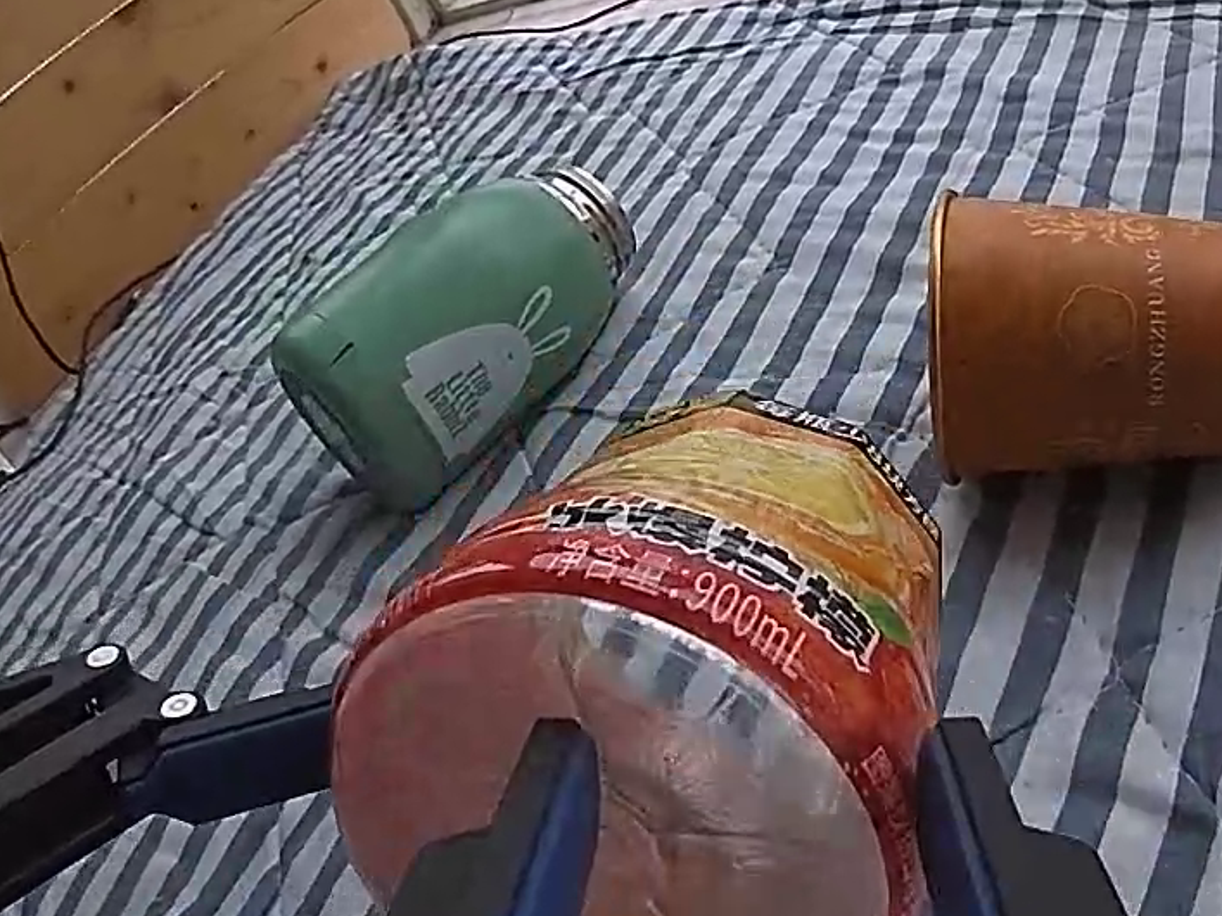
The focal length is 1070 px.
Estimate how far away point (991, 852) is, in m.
0.095
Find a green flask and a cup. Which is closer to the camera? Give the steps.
Green flask: at (453, 329), depth ≈ 32.0 cm
Cup: at (1088, 337), depth ≈ 22.2 cm
Compare the depths: 22.2 < 32.0
Answer: cup
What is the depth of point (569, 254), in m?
0.345
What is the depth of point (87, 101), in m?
0.607
